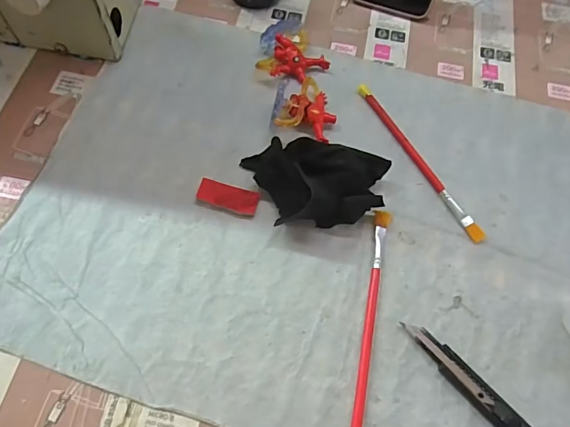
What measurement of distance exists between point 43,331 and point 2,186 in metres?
0.114

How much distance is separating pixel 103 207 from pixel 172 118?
89 mm

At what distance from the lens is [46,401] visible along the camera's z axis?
0.811ft

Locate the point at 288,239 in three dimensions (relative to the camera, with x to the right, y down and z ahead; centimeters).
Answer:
(0.2, 1.8, 29.8)

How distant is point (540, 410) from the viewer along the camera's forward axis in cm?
26.0

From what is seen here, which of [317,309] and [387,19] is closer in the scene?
[317,309]

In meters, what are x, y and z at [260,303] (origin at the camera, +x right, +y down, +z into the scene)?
(-0.016, 0.059, 0.277)

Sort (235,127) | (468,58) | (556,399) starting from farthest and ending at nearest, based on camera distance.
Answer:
(468,58)
(235,127)
(556,399)

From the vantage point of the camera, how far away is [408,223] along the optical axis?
1.003 ft

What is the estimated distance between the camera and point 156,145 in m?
0.324

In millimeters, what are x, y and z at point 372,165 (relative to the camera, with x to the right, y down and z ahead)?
(63, -35, 303)

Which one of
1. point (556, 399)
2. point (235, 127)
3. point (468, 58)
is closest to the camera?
point (556, 399)

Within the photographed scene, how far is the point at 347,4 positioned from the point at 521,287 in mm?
289

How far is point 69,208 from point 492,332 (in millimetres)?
301

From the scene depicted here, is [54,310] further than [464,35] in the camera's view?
No

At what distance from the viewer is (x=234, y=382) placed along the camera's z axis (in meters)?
0.256

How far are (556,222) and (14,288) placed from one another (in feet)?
1.248

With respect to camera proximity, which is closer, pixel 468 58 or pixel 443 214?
pixel 443 214

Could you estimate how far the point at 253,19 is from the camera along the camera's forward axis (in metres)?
0.384

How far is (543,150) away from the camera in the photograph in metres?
0.338

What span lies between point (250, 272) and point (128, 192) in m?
0.108

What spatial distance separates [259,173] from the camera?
30.4 cm

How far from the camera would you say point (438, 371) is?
26.6cm
